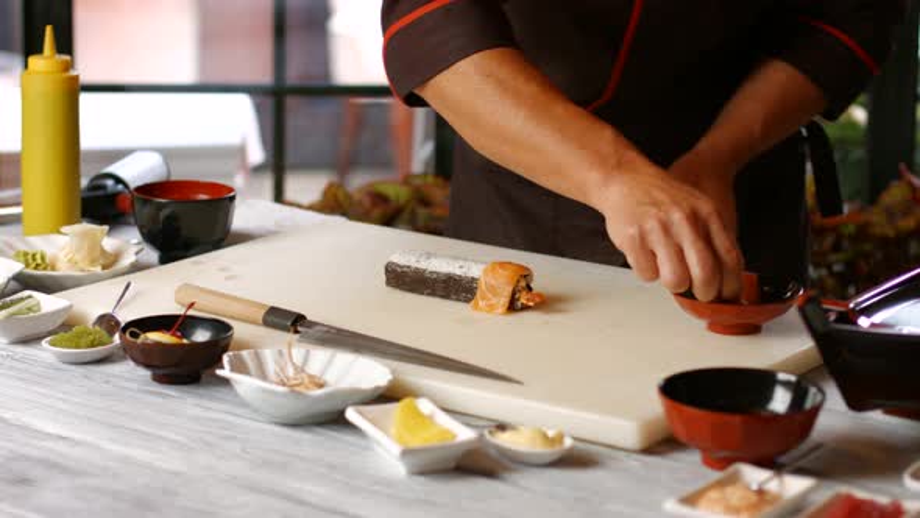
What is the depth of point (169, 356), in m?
1.82
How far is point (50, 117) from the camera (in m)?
2.25
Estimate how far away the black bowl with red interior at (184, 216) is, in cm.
227.0
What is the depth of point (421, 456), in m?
1.66
